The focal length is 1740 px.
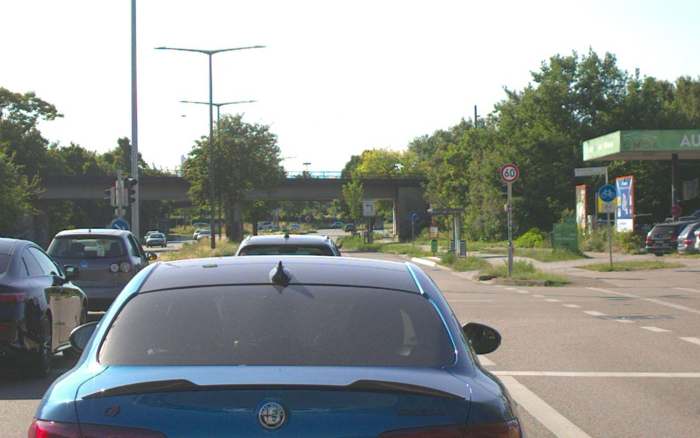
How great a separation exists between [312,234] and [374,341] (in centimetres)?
1604

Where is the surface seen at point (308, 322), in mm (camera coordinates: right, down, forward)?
(-140, 345, 5868)

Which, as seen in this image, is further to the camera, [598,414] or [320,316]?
[598,414]

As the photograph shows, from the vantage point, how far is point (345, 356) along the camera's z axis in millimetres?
5453

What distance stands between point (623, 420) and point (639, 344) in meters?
9.40

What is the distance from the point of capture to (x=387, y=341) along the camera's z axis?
227 inches

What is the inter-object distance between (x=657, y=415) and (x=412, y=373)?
9490 millimetres

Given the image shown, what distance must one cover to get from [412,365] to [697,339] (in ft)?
64.4

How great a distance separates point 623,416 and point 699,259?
4515 centimetres

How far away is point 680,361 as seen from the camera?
20.7m

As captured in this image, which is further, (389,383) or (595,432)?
(595,432)

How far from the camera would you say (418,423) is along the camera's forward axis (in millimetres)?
5322

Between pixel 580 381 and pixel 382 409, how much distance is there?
12897 millimetres

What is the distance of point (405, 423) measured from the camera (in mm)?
5314

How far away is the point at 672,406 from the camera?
620 inches

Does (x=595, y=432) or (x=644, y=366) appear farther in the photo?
(x=644, y=366)

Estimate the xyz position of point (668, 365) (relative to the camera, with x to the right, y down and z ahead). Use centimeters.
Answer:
(365, 167, 1999)

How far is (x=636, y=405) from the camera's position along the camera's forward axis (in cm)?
1569

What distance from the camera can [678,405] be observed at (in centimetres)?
1575

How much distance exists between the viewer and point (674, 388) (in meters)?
17.3

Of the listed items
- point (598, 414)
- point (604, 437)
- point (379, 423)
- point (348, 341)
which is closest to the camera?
point (379, 423)

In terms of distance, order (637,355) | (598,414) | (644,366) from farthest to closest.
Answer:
1. (637,355)
2. (644,366)
3. (598,414)

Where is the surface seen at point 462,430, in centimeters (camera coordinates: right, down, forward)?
(35, 65, 539)
